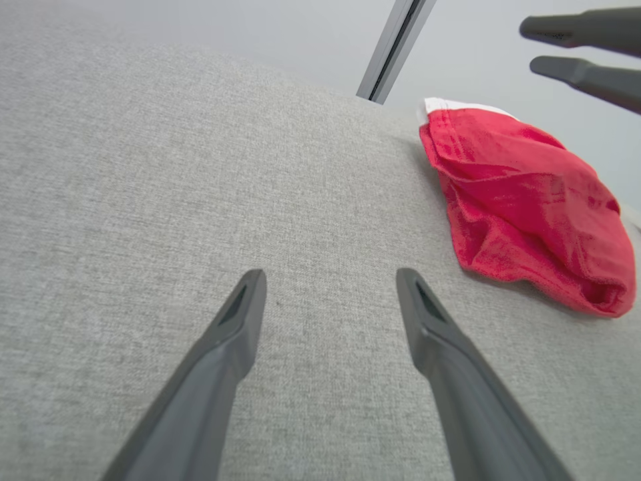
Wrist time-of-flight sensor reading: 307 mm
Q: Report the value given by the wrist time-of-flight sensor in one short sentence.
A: The wrist time-of-flight sensor reads 307 mm.
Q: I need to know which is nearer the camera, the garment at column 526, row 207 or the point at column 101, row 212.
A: the point at column 101, row 212
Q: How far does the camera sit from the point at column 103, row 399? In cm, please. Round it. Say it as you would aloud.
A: ten centimetres
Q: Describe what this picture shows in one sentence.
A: Open grey gripper fingers are above a grey fabric-like surface, with a crumpled red cloth item with a white edge on the right and the tips of another gripper at the upper right.
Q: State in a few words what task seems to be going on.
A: Handling or folding cloth
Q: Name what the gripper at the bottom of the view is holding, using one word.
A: Nothing
